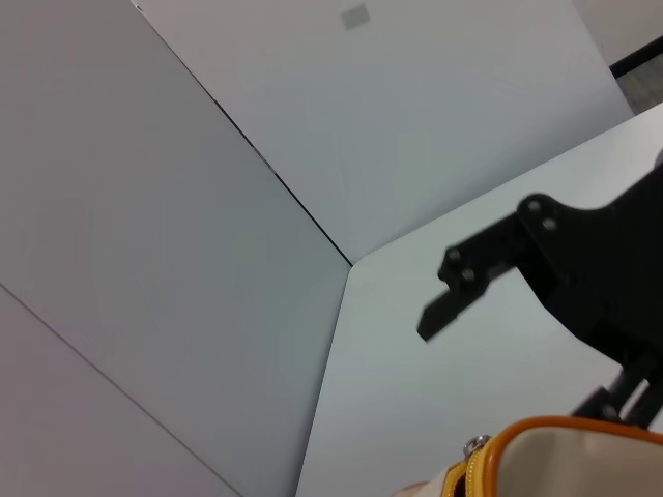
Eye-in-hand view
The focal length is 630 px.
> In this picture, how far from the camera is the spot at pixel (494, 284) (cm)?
63.6 centimetres.
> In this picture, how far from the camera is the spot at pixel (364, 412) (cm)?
61.7 centimetres.
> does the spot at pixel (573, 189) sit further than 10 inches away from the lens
Yes.
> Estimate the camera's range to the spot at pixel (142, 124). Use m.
0.665 metres.
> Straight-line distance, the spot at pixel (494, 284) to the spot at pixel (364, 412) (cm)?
18.3 centimetres.
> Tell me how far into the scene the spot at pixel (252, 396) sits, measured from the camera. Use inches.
24.3 inches.
